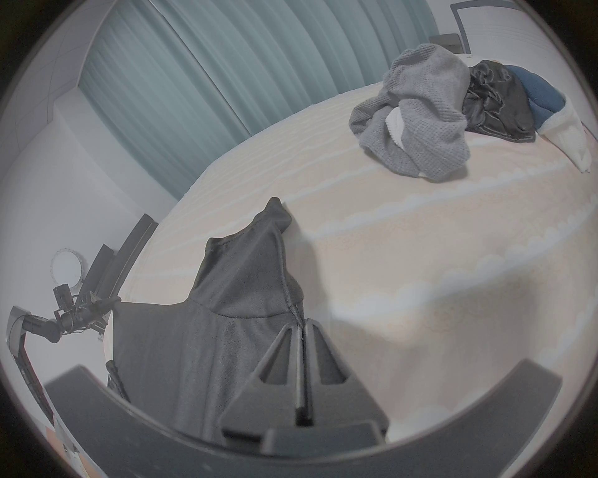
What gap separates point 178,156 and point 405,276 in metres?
2.204

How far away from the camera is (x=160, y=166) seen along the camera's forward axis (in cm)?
158.2

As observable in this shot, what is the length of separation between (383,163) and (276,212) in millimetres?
142

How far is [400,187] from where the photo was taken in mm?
141

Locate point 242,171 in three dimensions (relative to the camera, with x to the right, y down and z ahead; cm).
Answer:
(-16.7, -20.1, 44.2)

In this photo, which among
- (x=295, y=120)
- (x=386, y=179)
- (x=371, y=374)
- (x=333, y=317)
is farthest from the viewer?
(x=295, y=120)

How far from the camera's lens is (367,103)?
0.665ft

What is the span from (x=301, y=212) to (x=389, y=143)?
13.5cm

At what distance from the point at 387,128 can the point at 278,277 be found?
0.695 ft

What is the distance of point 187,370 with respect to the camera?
11.9 cm

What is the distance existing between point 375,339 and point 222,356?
0.123 metres

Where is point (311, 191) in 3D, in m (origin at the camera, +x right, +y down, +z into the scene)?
(0.016, -0.062, 0.204)

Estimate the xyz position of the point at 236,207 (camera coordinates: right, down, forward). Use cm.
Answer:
(-11.9, -6.0, 29.1)

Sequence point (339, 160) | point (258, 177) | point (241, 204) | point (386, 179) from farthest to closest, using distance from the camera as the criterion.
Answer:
1. point (258, 177)
2. point (241, 204)
3. point (339, 160)
4. point (386, 179)

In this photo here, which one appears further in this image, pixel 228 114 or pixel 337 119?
pixel 228 114

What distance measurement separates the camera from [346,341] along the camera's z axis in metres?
0.091

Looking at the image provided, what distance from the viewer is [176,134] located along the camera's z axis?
3.993ft

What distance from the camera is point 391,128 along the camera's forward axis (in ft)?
0.500

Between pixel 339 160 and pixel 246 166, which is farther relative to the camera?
pixel 246 166

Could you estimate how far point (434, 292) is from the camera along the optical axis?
81mm

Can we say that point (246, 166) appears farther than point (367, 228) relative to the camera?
Yes

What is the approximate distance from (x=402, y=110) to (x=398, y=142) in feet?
0.119

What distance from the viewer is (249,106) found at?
1.000 meters
